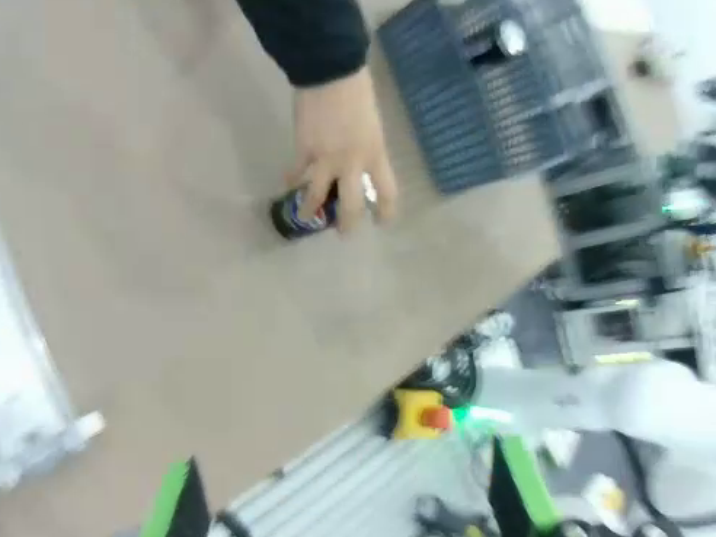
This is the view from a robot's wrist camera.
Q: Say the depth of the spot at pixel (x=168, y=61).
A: ~52.5 cm
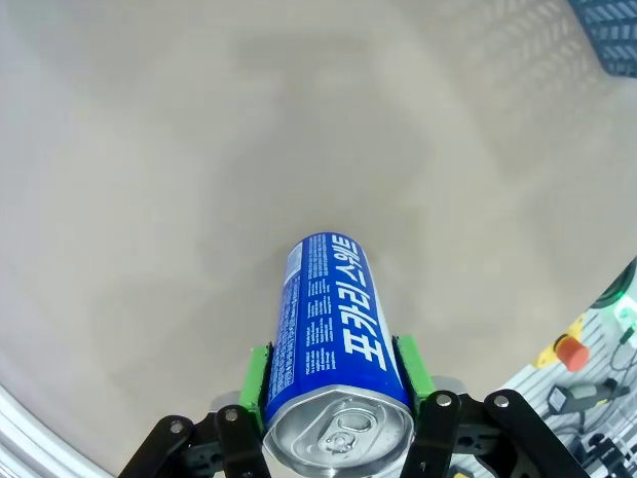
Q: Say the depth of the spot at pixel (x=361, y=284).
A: ~16.4 cm
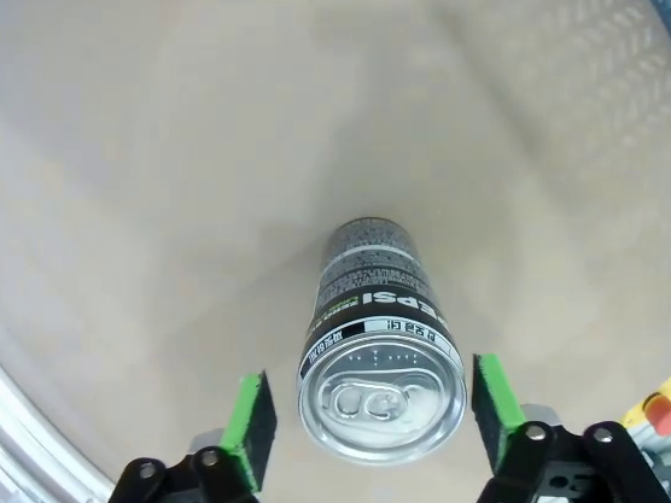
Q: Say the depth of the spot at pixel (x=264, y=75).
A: ~22.9 cm
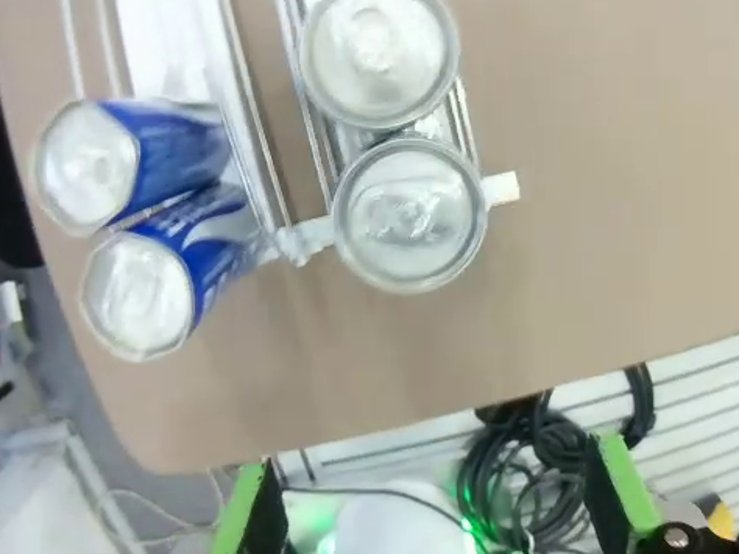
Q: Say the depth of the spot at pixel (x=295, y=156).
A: ~33.3 cm
